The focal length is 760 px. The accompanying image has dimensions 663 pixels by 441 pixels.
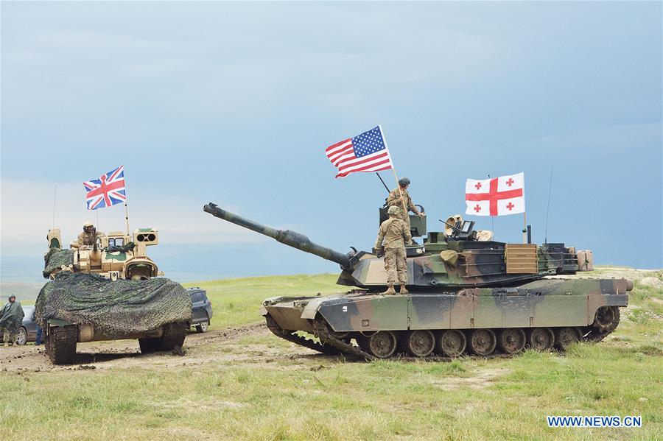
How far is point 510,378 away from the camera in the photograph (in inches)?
521

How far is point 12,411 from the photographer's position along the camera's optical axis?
9594 mm

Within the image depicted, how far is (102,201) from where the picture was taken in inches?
918

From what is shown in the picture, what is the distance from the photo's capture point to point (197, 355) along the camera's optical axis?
17.6 meters

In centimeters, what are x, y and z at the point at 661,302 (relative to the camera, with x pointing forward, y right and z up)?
(2914, 1258, -315)

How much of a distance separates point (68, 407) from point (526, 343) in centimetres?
1071

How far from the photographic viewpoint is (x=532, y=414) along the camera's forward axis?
962 centimetres

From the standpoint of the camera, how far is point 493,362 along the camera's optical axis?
15.8m

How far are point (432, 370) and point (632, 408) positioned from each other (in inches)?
178

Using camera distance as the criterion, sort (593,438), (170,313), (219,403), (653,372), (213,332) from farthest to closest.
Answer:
(213,332)
(170,313)
(653,372)
(219,403)
(593,438)

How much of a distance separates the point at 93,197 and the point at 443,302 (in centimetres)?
1255

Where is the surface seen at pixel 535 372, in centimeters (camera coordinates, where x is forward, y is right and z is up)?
(1373, 367, -273)

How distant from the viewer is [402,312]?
621 inches

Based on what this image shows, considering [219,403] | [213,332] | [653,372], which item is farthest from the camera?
[213,332]

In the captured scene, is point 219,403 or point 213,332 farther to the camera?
point 213,332

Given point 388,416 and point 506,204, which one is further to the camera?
point 506,204

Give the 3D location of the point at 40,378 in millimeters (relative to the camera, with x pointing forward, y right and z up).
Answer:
(13547, -5154, -2796)

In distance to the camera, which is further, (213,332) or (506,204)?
(213,332)

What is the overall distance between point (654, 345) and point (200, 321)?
43.9 ft

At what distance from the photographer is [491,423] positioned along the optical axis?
8.97 m

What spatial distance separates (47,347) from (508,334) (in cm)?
1063

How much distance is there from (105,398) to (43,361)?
26.2ft

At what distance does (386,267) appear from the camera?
53.3ft
